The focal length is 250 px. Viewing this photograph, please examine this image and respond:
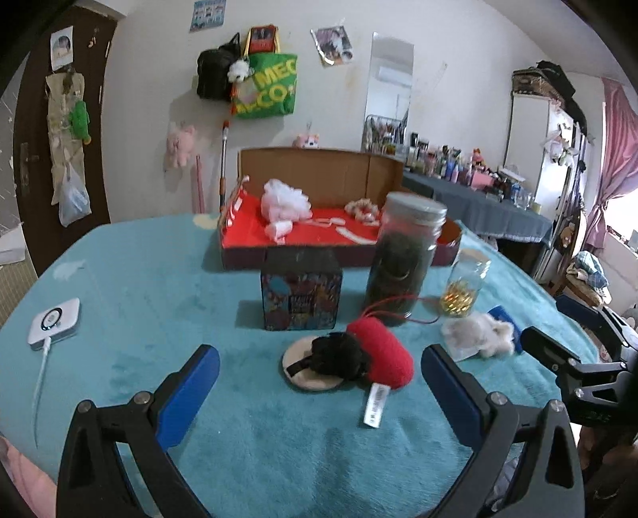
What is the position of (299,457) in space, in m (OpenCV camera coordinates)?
(-0.013, 0.118, 0.128)

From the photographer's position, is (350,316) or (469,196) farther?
(469,196)

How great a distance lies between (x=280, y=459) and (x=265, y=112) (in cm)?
133.3

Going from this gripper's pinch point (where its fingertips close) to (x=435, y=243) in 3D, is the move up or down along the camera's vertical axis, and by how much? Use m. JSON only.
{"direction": "up", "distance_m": 0.065}

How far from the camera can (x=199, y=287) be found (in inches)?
10.63

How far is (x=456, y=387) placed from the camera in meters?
0.071

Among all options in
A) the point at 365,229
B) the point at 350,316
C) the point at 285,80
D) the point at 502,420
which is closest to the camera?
the point at 502,420

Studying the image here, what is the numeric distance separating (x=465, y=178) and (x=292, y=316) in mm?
1577

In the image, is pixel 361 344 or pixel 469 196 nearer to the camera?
pixel 361 344

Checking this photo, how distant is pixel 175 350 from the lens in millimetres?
189

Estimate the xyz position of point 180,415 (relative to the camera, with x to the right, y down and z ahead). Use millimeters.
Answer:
(-49, 49, 66)

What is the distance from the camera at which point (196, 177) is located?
1262 millimetres

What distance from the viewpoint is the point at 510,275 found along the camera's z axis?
0.371 metres

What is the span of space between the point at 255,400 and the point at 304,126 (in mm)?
1437

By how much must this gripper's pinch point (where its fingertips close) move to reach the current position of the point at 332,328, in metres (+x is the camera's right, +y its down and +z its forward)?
(0.013, 0.016, 0.105)

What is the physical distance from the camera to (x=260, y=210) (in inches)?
17.83

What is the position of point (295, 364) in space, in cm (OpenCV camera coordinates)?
(-1.9, 6.9, 18.1)

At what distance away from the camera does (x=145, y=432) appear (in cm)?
4.6

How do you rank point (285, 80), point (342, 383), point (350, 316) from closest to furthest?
point (342, 383)
point (350, 316)
point (285, 80)

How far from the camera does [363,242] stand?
404mm

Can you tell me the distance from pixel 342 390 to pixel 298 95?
1.468m

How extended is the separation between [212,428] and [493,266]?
51.0 centimetres

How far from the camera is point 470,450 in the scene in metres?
0.124

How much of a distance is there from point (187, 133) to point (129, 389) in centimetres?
141.9

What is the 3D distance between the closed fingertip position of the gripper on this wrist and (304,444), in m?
0.079

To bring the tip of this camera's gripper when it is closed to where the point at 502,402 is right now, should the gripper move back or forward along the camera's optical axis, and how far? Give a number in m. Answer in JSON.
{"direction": "back", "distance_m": 0.075}
